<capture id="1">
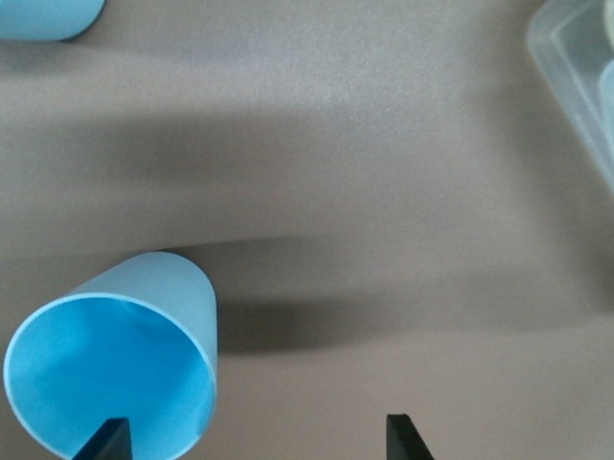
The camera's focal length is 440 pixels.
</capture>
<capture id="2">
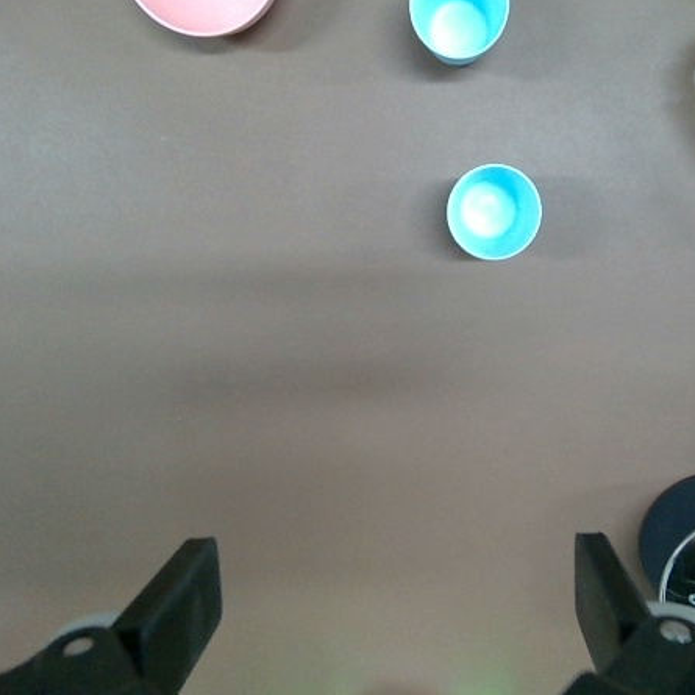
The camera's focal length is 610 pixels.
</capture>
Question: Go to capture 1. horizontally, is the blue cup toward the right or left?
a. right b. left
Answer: b.

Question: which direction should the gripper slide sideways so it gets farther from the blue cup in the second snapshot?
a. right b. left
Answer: b.

